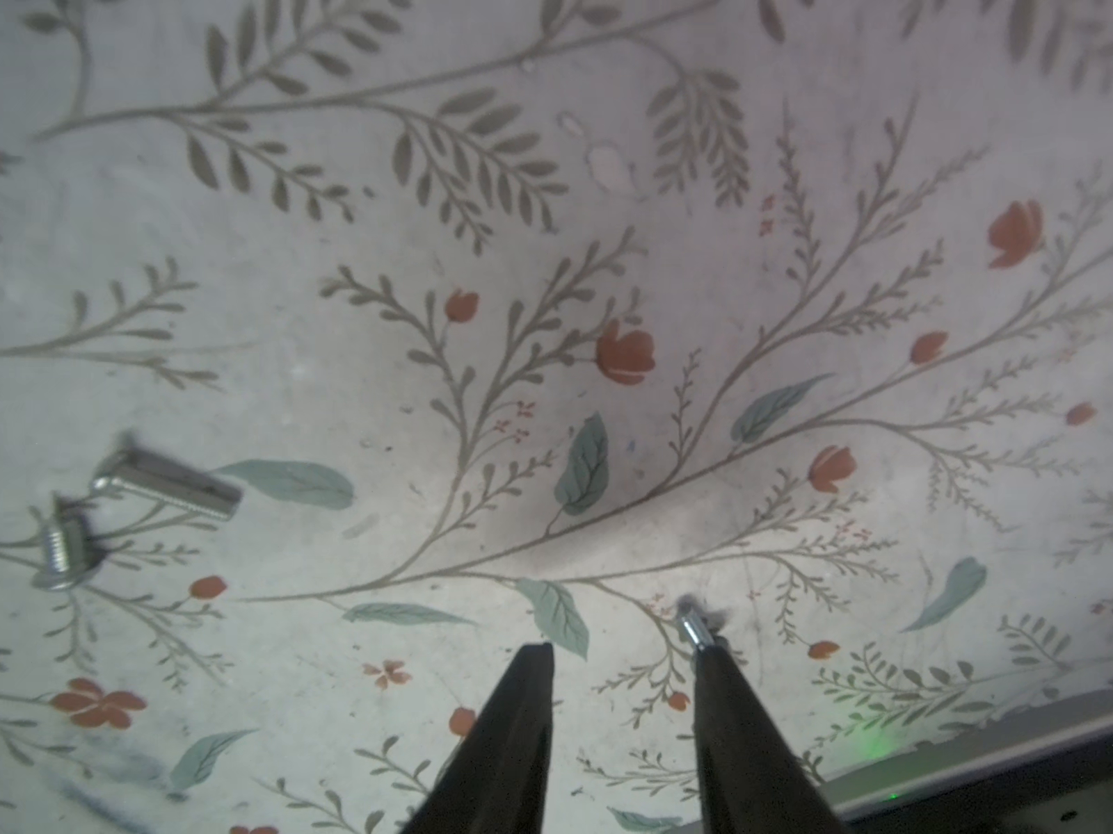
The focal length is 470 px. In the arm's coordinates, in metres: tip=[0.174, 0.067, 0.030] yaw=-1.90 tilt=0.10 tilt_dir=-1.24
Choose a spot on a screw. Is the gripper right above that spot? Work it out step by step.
Screw: pixel (123, 476)
Spot straight below the gripper: (616, 583)
Offset right in the picture ~ -0.096 m
Offset up in the picture ~ 0.037 m
Picture right, in the arm's axes = (cos(yaw), sin(yaw)) = (cos(-1.90), sin(-1.90)) = (-0.323, -0.946)
Picture up, in the arm's axes = (-sin(yaw), cos(yaw)) = (0.946, -0.323)
Move = offset right * picture right + offset up * picture up = -0.096 * (-0.323, -0.946) + 0.037 * (0.946, -0.323) = (0.066, 0.079) m
Goal = tip + move = (0.174, 0.067) + (0.066, 0.079) = (0.240, 0.146) m
Length of the move = sqrt(0.066**2 + 0.079**2) = 0.103 m
Lined up (within 0.02 m)? 0.103 >= 0.02, so no
